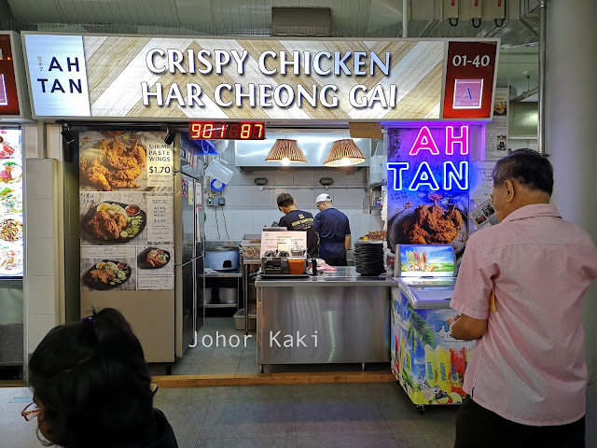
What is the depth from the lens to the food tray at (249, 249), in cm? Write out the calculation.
Edge pixels: (240, 249), (260, 249)
Actual size across the line of sight ~ 27.9 cm
Apparent size = 260 - 240 = 20 px
Focal length ~ 410 px
Depth = focal length * actual size / apparent size = 410 * 27.9 / 20 = 572.0 cm
